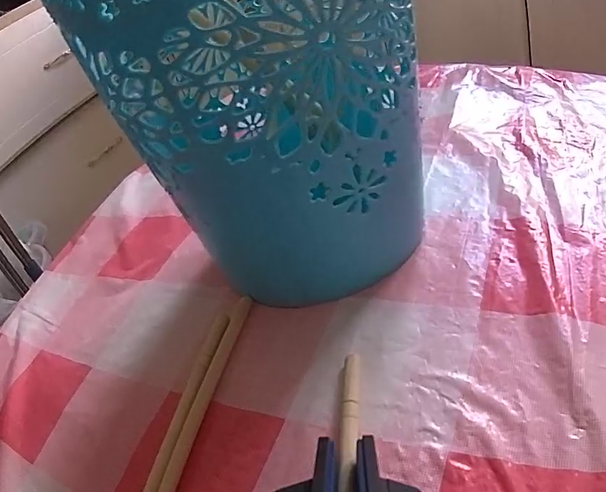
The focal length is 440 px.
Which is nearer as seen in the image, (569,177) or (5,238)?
(569,177)

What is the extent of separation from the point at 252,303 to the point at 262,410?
0.056 metres

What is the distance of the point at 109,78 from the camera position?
12.3cm

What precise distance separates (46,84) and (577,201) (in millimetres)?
1241

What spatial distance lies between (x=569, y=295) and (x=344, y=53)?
4.53 inches

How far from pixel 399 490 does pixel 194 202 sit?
115 mm

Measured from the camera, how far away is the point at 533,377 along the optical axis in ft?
0.400

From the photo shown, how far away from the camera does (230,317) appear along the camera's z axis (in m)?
0.187

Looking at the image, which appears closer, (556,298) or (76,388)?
(556,298)

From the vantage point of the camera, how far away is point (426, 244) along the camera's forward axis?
0.611 feet

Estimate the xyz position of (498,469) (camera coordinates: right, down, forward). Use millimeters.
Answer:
(55, 61, 103)

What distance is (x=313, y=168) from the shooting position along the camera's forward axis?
0.463 feet

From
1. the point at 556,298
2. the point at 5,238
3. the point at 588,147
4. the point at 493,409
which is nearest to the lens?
the point at 493,409

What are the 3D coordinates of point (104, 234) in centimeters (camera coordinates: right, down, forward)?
(-14.1, -1.4, 29.3)

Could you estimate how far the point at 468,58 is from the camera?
0.991m

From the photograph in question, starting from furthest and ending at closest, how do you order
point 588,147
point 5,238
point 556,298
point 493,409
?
point 5,238 → point 588,147 → point 556,298 → point 493,409

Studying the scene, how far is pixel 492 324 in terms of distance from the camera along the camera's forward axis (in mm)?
143

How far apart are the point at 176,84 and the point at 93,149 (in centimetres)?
126.3

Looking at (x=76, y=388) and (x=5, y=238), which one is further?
(x=5, y=238)

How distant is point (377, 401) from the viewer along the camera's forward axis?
5.26 inches

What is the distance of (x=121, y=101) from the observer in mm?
129

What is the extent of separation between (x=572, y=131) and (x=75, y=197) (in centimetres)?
125.2

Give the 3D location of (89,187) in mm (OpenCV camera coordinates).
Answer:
(-635, -202, 1210)
